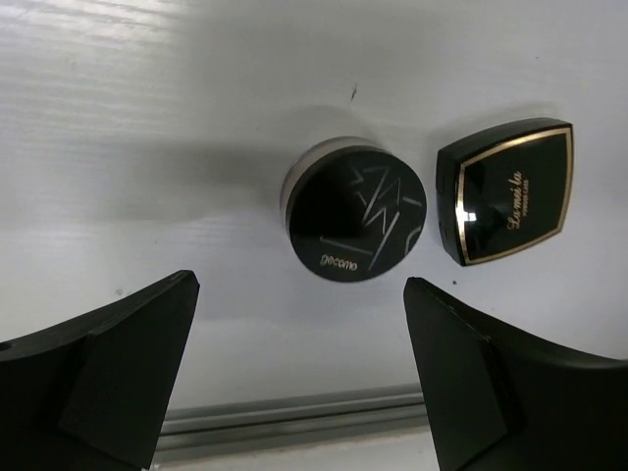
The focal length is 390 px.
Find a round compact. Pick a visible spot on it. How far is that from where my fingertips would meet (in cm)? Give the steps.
Where the fingertips would meet: pixel (298, 282), depth: about 14.9 cm
Round compact: pixel (354, 205), depth: about 16.1 cm
Ahead = object depth - fingertip depth = 16.1 - 14.9 = 1.2 cm
Right of the fingertips: about 2.3 cm
Down from the fingertips: about -3.1 cm
Straight-line distance = sqrt(ahead^2 + right^2 + down^2) = sqrt(1.2^2 + 2.3^2 + (-3.1)^2) = 4.0 cm
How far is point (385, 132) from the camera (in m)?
0.178
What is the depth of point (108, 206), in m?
0.164
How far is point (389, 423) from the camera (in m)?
0.280
